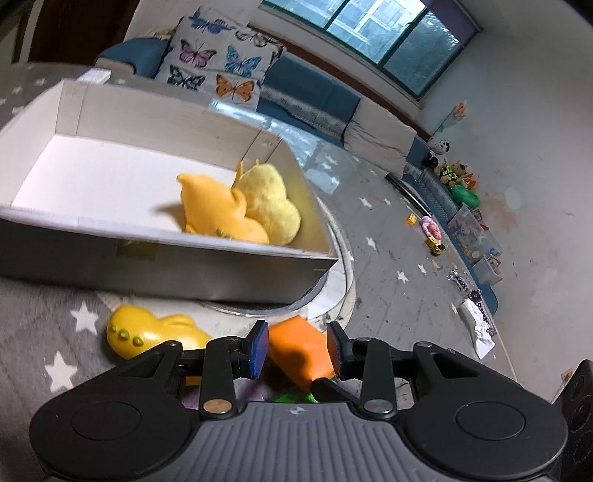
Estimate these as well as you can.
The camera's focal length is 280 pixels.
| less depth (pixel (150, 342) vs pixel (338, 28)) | pixel (150, 342) |
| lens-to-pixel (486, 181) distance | 6.1 feet |
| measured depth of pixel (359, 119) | 5.9 feet |
